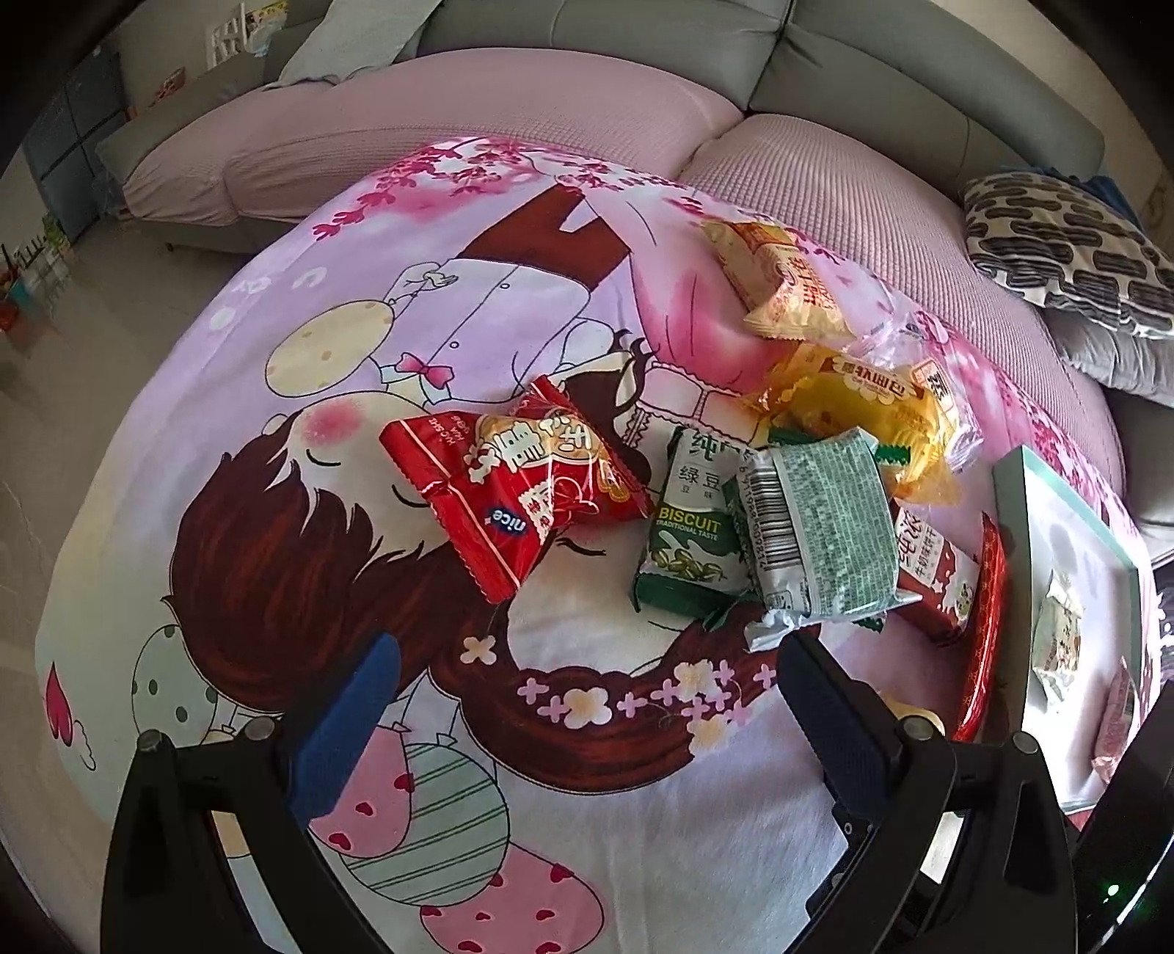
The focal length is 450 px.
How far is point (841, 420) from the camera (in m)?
0.173
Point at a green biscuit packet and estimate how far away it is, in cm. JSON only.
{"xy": [693, 529], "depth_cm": 15.4}
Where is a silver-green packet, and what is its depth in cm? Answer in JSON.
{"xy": [822, 536], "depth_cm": 12.8}
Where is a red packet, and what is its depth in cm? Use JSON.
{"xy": [513, 492], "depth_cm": 13.6}
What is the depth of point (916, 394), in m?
0.153
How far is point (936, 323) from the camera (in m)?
0.267
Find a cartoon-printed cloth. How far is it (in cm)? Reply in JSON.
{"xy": [309, 382], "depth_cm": 17.5}
